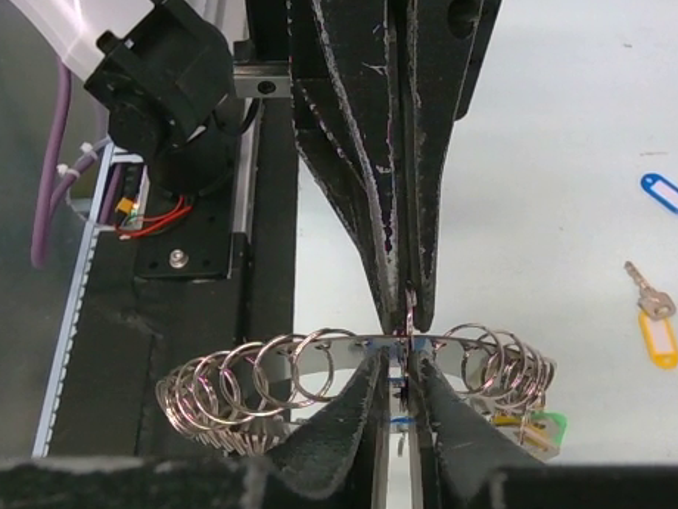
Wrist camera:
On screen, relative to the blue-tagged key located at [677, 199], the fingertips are lower.
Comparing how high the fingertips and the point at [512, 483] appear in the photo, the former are higher.
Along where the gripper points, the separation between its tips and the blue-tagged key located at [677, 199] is 28.6 cm.
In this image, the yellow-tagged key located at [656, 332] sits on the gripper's right.
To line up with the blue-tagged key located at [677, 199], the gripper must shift right.
